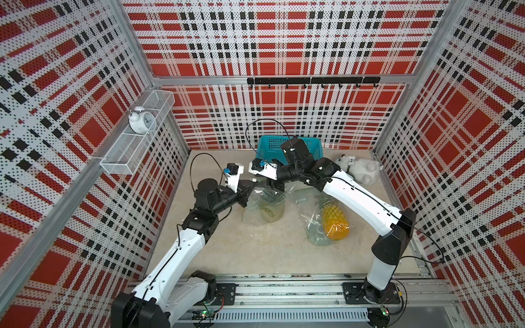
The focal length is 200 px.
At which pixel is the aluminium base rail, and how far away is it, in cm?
(290, 301), 74.1 cm
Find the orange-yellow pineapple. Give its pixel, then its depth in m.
(336, 221), 0.826 m
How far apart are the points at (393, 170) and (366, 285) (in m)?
0.692
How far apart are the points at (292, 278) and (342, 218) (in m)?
0.318
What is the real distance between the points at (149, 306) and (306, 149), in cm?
49.6
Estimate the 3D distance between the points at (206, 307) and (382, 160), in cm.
118.0
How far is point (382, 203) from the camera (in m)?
0.478
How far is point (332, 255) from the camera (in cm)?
84.0
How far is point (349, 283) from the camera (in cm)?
76.7
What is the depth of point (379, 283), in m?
0.615
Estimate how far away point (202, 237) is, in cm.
53.4
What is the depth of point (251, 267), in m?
0.820
